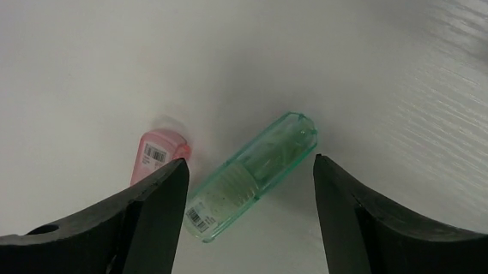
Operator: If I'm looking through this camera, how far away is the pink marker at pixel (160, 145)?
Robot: Approx. 17.2 cm.
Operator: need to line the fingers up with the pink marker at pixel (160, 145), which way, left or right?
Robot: Left.
